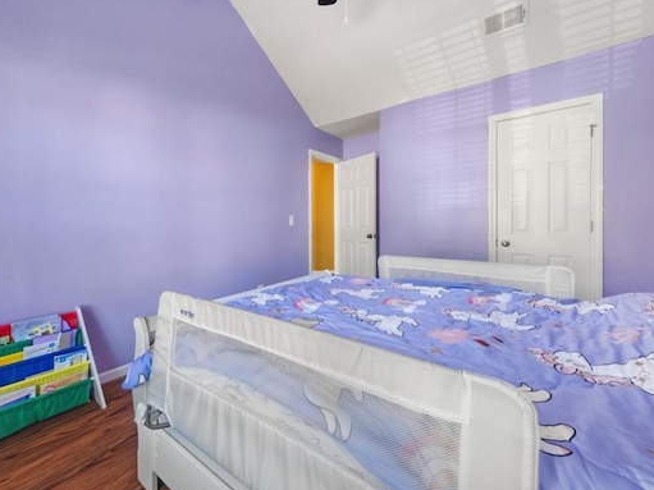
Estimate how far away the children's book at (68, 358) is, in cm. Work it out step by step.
Edges: (53, 363), (87, 355)
Physical size ≈ 19.8 cm
Size in pixels = √((87 - 53)² + (363 - 355)²) = 35 px
Focal length ≈ 300 px
Depth = focal length × physical size / size in pixels = 300 × 19.8 / 35 = 169.7 cm
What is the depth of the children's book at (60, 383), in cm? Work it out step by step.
Edges: (38, 390), (87, 375)
Physical size ≈ 27.9 cm
Size in pixels = √((87 - 38)² + (390 - 375)²) = 51 px
Depth = focal length × physical size / size in pixels = 300 × 27.9 / 51 = 164.1 cm
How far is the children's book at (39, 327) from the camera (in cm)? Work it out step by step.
Edges: (11, 333), (61, 322)
Physical size ≈ 28.5 cm
Size in pixels = √((61 - 11)² + (333 - 322)²) = 51 px
Depth = focal length × physical size / size in pixels = 300 × 28.5 / 51 = 167.6 cm
